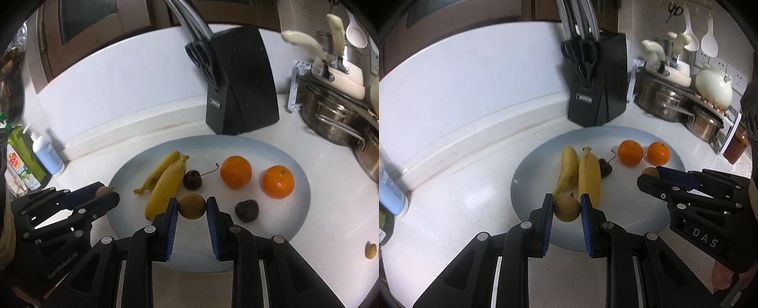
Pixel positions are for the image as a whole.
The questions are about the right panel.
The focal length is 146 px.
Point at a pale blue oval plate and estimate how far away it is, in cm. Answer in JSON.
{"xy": [530, 180], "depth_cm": 20.8}
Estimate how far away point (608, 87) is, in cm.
26.7
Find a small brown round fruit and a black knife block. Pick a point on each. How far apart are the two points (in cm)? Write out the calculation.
Small brown round fruit: at (566, 209), depth ~ 11.5 cm
Black knife block: at (598, 92), depth ~ 27.0 cm
Difference across the image ~ 19.0 cm
Depth difference = 27.0 - 11.5 = 15.5 cm
Straight-line distance = sqrt(difference across the image**2 + depth difference**2) = sqrt(19.0**2 + 15.5**2) = 24.5 cm
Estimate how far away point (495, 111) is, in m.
0.268
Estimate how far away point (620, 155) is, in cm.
23.4
